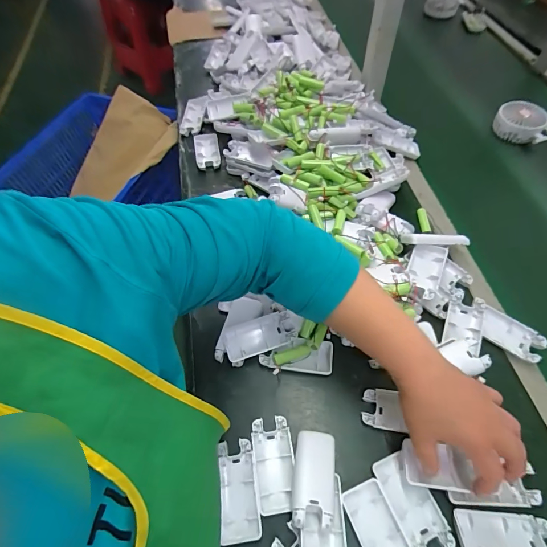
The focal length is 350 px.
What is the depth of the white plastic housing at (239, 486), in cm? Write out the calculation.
Endpoints: (240, 438), (243, 543)
True size ≈ 11.6 cm
Size in the image = √((243 − 240)² + (543 − 438)²) = 105 px
Depth = focal length × true size ÷ size in the image = 350 × 11.6 ÷ 105 = 38.7 cm
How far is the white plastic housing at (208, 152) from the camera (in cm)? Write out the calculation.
Endpoints: (200, 134), (205, 170)
True size ≈ 7.3 cm
Size in the image = √((205 − 200)² + (170 − 134)²) = 36 px
Depth = focal length × true size ÷ size in the image = 350 × 7.3 ÷ 36 = 71.0 cm
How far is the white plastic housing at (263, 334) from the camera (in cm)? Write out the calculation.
Endpoints: (224, 348), (302, 319)
True size ≈ 11.0 cm
Size in the image = √((302 − 224)² + (348 − 319)²) = 83 px
Depth = focal length × true size ÷ size in the image = 350 × 11.0 ÷ 83 = 46.4 cm
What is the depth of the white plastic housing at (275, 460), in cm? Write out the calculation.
Endpoints: (275, 415), (285, 513)
True size ≈ 11.1 cm
Size in the image = √((285 − 275)² + (513 − 415)²) = 99 px
Depth = focal length × true size ÷ size in the image = 350 × 11.1 ÷ 99 = 39.2 cm
